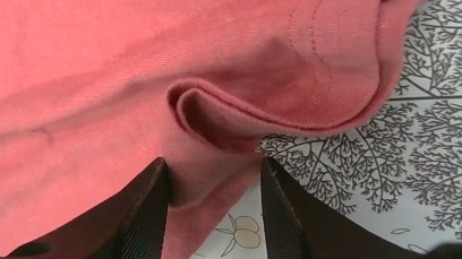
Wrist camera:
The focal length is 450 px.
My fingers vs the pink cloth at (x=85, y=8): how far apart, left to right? left: 0.048m
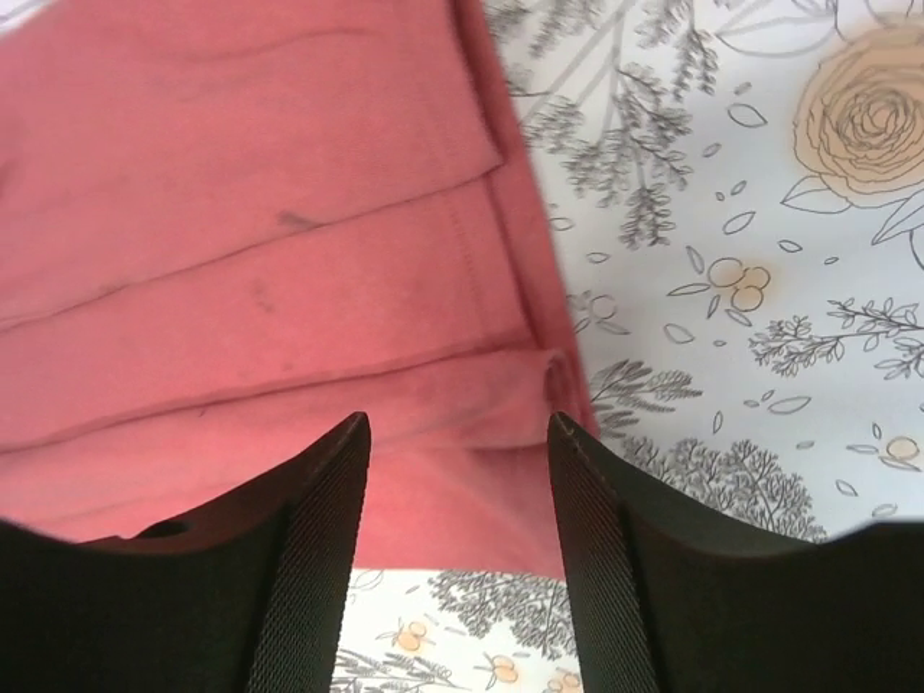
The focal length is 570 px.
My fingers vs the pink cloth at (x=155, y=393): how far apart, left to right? left: 0.145m
